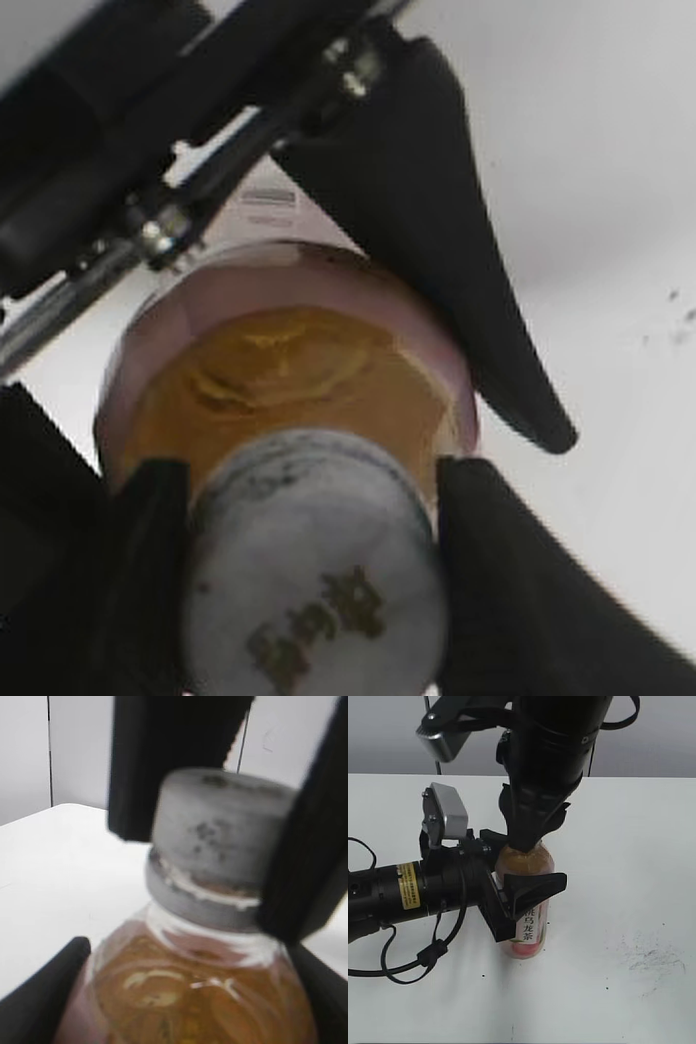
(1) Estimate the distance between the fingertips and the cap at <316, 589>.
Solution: 22 millimetres
